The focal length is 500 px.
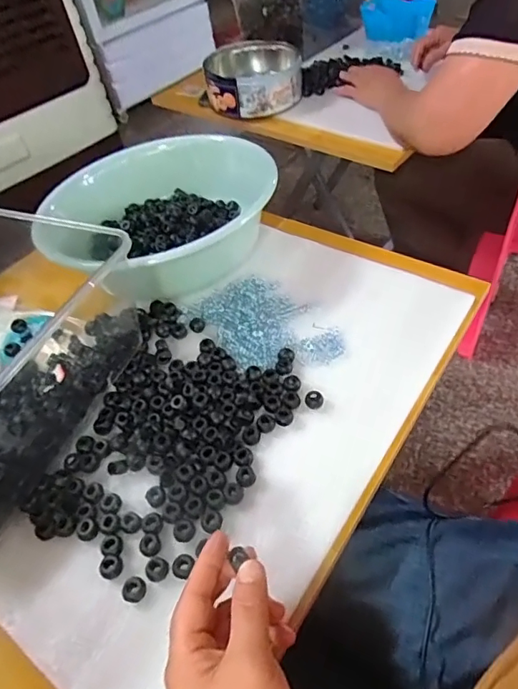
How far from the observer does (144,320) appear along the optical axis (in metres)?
0.568

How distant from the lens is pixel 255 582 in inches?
12.82

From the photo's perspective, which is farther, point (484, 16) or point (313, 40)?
point (313, 40)

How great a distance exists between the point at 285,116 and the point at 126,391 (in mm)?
629

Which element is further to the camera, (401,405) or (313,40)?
(313,40)

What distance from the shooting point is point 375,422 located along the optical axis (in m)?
0.473

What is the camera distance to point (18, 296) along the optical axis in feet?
2.133

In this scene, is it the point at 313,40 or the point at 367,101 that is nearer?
the point at 367,101

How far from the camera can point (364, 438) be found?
46.4 cm

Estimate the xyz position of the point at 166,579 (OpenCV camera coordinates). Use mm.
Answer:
(-72, 184, 403)

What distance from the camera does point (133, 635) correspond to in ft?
1.246

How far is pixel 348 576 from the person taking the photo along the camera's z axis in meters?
0.434

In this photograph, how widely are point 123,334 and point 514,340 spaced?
905 millimetres

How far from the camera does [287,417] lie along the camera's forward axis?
481 millimetres

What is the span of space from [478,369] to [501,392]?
67 mm

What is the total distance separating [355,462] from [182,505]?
0.513 ft

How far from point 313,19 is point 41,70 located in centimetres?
59.7

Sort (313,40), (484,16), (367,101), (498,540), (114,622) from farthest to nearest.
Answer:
(313,40) > (367,101) > (484,16) > (498,540) > (114,622)

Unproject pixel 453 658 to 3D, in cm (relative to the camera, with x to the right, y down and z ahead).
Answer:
(15.0, 24.1, 39.0)

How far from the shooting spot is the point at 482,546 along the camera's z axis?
428 mm

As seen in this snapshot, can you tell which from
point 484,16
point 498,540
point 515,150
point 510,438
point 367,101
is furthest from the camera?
point 510,438

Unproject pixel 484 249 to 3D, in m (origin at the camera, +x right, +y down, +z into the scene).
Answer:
(0.401, -0.169, 0.867)

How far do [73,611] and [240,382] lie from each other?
0.235 metres
